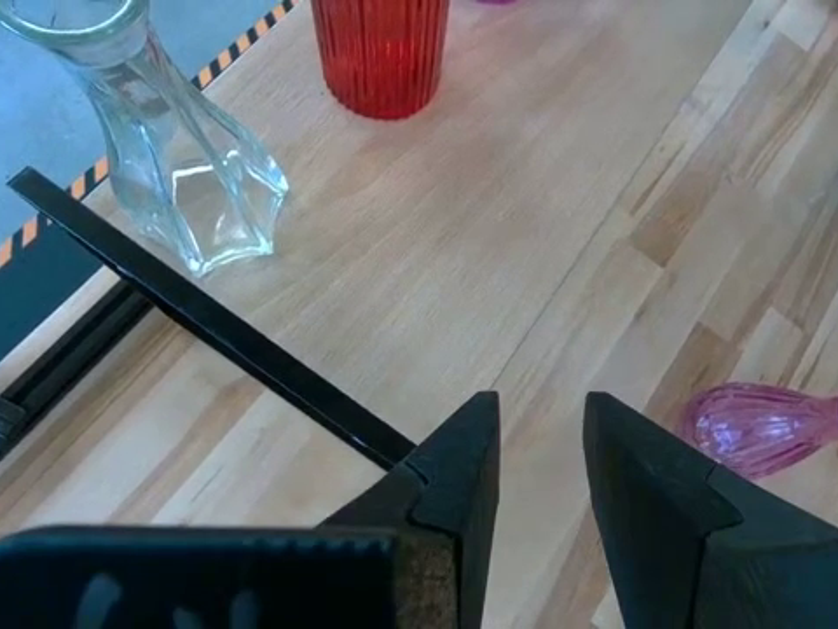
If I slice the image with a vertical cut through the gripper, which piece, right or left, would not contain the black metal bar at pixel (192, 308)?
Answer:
right
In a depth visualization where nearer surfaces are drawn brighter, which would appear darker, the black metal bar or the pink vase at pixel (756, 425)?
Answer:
the pink vase
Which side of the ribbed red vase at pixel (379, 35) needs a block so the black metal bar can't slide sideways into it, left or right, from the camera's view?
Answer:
left
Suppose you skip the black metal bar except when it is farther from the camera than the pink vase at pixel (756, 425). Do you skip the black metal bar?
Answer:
yes
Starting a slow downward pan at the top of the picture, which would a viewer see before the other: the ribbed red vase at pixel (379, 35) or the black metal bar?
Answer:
the ribbed red vase
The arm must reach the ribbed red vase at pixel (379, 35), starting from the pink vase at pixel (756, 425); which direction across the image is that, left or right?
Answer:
left
